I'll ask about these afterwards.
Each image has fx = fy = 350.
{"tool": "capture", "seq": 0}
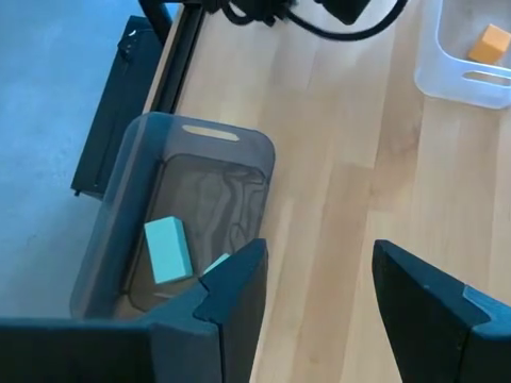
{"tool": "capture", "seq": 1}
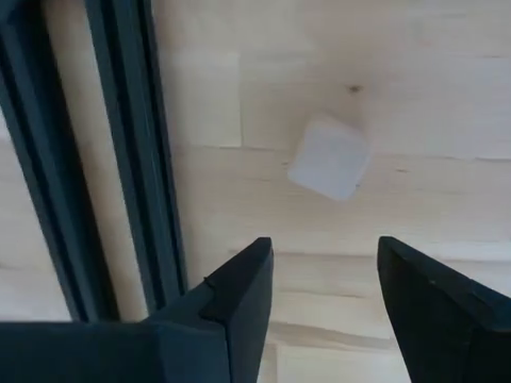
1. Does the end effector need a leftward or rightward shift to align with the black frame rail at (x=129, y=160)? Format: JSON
{"estimate": "left"}
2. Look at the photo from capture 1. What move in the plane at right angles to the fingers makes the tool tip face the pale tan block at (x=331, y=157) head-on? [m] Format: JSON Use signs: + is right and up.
{"right_m": 0.012, "up_m": 0.011}
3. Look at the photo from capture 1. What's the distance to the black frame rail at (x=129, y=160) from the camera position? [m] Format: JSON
{"estimate_m": 0.179}
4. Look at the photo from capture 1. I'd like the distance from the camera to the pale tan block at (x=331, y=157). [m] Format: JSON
{"estimate_m": 0.184}
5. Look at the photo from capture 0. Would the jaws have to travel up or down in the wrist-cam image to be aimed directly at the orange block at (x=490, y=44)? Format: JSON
{"estimate": "up"}
